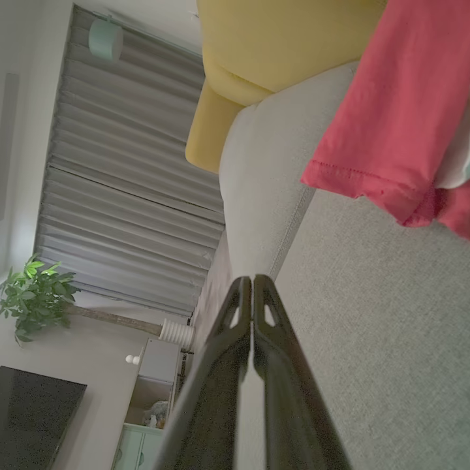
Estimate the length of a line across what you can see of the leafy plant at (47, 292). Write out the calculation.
Actual size ≈ 70.6 cm
Opposite edges: (11, 315), (73, 277)
Apparent size = √((73 - 11)² + (315 - 277)²) = 73 px
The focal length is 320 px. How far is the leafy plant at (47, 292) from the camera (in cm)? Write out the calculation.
Depth = focal length × actual size / apparent size = 320 × 70.6 / 73 = 309.5 cm
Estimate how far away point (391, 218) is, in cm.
21.9
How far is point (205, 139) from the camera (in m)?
2.698
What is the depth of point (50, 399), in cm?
249.4
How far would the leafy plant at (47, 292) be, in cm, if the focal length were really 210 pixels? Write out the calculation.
Depth = focal length × actual size / apparent size = 210 × 70.6 / 73 = 203.1 cm
